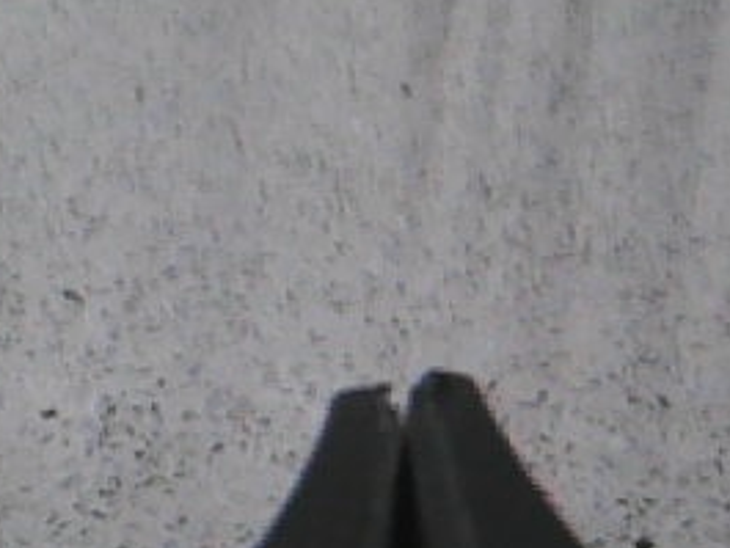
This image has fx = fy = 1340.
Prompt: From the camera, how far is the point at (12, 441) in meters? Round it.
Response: 0.25

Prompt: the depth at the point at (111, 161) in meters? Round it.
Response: 0.33

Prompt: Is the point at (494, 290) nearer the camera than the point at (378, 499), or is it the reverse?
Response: point at (378, 499)

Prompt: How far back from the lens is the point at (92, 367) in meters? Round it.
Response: 0.26

